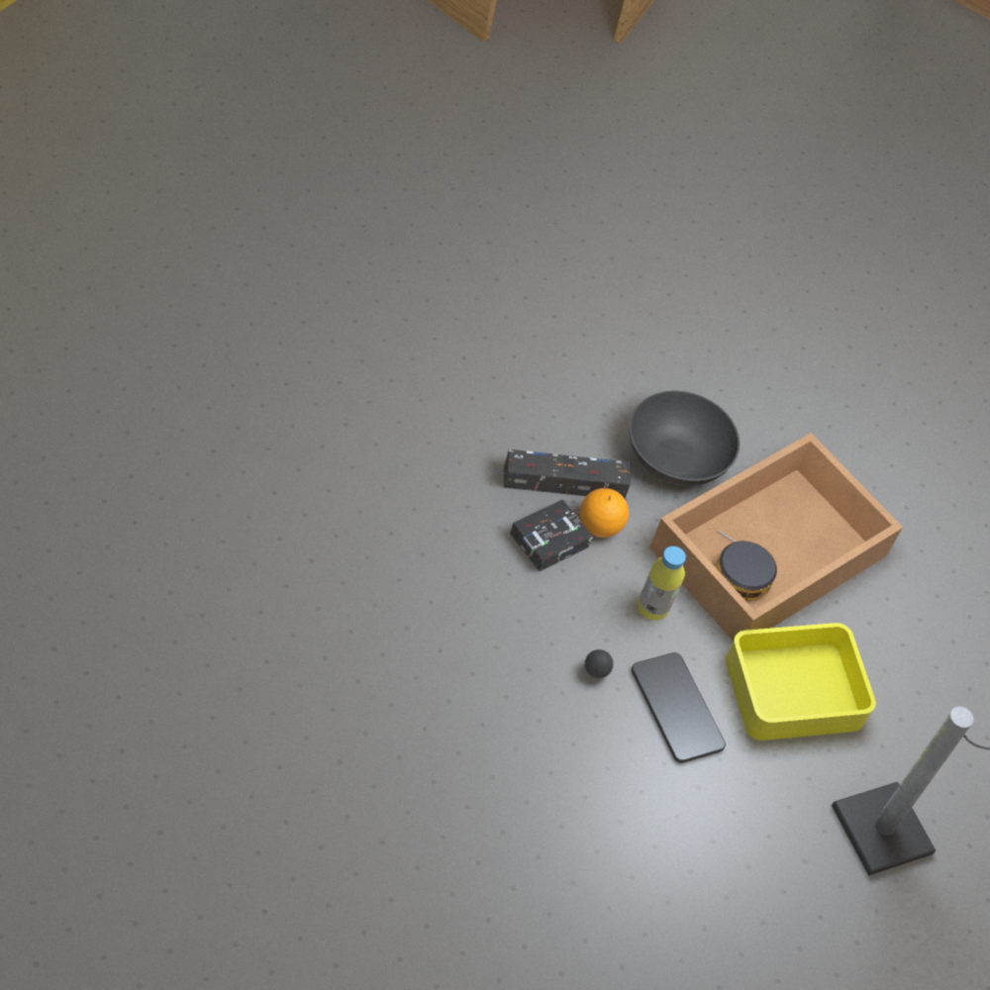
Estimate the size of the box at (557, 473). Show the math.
True span ≈ 18.4 cm
Opposite edges: (503, 468), (628, 481)
Span in pixels = √((628 - 503)² + (481 - 468)²) = 126 px
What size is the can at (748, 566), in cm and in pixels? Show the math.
True span ≈ 8.7 cm
Opposite edges: (727, 545), (769, 588)
Span in pixels = √((769 - 727)² + (588 - 545)²) = 60 px
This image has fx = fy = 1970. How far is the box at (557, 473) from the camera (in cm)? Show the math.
Distance = focal length · true span / span in pixels = 1970 · 18.4 / 126 = 287.7 cm
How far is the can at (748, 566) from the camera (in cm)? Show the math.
Distance = focal length · true span / span in pixels = 1970 · 8.7 / 60 = 285.6 cm
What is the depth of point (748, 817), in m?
2.615
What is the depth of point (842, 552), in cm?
289.7
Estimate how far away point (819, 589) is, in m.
2.810
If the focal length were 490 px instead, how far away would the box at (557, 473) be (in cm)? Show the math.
Distance = focal length · true span / span in pixels = 490 · 18.4 / 126 = 71.6 cm
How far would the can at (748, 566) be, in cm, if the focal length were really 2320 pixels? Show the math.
Distance = focal length · true span / span in pixels = 2320 · 8.7 / 60 = 336.4 cm
